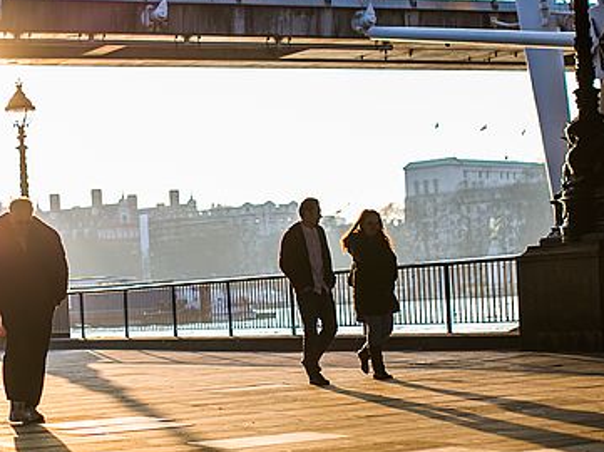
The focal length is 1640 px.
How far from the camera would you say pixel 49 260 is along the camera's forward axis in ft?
40.0

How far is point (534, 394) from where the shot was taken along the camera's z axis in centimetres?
1275

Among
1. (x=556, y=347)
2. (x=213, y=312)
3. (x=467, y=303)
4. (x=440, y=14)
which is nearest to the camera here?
(x=556, y=347)

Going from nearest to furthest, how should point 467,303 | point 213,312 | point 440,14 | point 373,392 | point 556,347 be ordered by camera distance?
point 373,392 → point 556,347 → point 467,303 → point 213,312 → point 440,14

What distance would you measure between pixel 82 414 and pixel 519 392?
3.57 metres

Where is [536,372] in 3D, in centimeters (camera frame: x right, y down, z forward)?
(219, 138, 1560)

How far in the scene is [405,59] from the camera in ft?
155

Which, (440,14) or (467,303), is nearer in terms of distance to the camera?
(467,303)

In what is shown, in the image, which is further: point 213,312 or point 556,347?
point 213,312

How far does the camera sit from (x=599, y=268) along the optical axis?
18313mm

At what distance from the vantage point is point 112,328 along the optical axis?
130 feet

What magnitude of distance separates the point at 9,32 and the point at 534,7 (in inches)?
594

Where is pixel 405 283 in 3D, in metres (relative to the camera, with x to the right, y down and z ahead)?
(1.73, 0.97, 27.72)

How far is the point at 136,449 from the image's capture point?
32.2 ft

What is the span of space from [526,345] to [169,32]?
885 inches

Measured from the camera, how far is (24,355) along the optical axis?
12.4 metres

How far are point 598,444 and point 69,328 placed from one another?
102 feet

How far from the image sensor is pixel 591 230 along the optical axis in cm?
1894

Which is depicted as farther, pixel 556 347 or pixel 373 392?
pixel 556 347

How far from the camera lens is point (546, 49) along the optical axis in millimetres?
46799

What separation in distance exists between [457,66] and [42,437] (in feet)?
132

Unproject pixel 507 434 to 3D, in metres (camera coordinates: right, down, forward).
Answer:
(1.19, 1.21, 9.60)

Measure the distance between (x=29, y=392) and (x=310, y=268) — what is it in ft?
13.9
